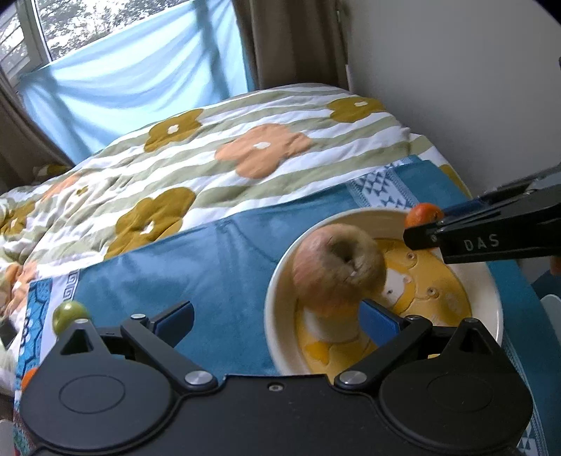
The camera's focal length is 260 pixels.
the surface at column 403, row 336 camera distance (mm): 82
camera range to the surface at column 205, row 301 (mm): 248
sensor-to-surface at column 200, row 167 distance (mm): 742
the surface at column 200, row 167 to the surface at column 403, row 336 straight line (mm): 761
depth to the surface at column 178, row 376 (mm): 61
